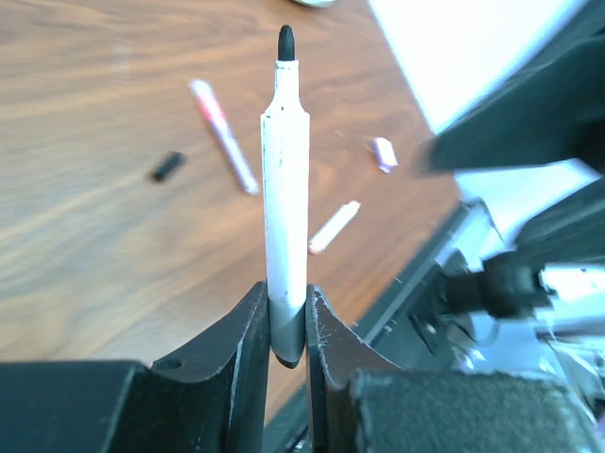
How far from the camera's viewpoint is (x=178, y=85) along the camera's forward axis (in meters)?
0.348

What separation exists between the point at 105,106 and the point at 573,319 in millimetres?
862

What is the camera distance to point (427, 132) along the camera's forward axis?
686mm

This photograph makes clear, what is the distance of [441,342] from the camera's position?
0.518m

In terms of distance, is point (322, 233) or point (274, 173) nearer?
point (274, 173)

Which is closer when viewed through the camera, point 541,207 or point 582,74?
point 582,74

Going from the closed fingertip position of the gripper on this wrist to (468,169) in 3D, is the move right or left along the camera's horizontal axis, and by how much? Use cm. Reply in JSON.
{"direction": "right", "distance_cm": 6.8}

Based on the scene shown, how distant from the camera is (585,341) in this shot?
715mm

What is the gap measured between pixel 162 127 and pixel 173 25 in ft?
0.392

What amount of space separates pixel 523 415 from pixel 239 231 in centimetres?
33.2

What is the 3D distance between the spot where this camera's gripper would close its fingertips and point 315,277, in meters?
0.254

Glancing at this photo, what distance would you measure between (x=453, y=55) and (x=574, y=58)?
2.144ft

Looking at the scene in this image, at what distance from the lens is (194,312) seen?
30.1cm

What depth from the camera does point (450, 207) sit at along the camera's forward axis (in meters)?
0.669

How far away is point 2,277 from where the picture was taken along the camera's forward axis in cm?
22.6

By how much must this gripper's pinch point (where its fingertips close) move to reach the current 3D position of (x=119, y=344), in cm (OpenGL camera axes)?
(-12.6, -5.7, -11.0)

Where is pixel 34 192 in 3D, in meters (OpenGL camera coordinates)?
(-0.187, 0.025, -0.249)

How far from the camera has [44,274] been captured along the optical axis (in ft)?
0.789

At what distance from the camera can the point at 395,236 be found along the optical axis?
52.6cm

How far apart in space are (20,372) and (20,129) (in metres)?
0.292

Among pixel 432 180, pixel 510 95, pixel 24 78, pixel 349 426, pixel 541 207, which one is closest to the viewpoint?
pixel 349 426

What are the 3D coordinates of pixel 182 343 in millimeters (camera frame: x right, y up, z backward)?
(-99, -89, -289)

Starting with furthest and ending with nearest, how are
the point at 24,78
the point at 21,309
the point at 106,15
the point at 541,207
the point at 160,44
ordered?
the point at 541,207
the point at 160,44
the point at 106,15
the point at 24,78
the point at 21,309

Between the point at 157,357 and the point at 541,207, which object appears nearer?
the point at 157,357

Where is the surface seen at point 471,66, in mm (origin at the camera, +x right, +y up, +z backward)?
(300, 301, -674)

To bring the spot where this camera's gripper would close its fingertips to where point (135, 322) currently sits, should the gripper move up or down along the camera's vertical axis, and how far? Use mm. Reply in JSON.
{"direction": "down", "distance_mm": 44}
